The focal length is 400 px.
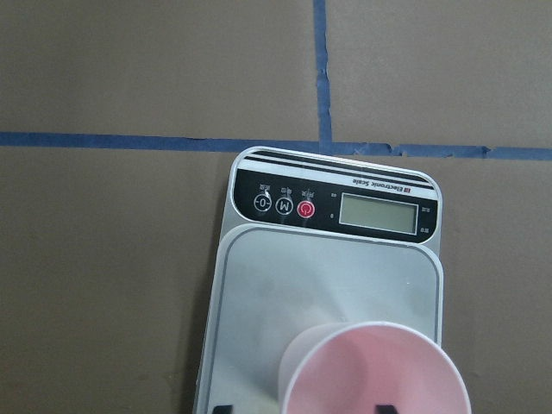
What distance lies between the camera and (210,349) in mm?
236

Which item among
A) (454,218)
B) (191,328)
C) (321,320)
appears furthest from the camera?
(454,218)

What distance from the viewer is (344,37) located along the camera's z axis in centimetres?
31.4

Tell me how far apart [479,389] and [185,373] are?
20.7 cm

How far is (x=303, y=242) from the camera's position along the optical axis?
0.25 meters

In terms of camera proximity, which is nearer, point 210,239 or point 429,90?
point 210,239

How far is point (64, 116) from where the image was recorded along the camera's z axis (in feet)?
0.92

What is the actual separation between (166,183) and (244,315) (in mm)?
108

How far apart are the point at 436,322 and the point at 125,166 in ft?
0.76

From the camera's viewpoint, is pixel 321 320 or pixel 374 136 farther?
pixel 374 136

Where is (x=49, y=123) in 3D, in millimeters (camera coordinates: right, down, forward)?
(-158, -60, 278)

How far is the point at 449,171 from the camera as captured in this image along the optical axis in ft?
1.01

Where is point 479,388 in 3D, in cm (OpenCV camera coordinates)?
(14.5, 12.8, 28.5)

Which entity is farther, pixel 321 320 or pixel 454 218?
pixel 454 218

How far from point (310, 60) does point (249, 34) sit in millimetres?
50

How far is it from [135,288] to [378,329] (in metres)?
0.16

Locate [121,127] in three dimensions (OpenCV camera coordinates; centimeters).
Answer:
(-11.0, -5.8, 28.4)

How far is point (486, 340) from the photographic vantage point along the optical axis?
291mm

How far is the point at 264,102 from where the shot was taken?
0.980 ft

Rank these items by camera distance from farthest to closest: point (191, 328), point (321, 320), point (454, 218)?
1. point (454, 218)
2. point (191, 328)
3. point (321, 320)

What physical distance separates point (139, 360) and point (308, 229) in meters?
0.14

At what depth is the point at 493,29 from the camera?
33.2 cm

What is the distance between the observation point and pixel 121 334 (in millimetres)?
262
